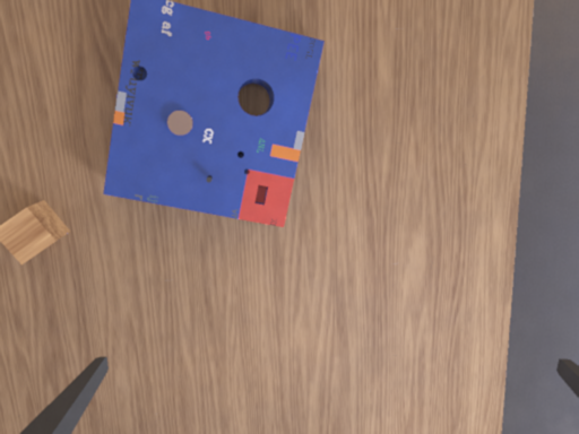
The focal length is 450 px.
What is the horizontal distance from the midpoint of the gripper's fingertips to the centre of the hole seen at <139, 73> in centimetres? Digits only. 13.2
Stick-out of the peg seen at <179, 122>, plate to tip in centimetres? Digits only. 0.7
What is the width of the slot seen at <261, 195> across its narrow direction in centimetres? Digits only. 0.9
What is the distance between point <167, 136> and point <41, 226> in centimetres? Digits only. 13.2
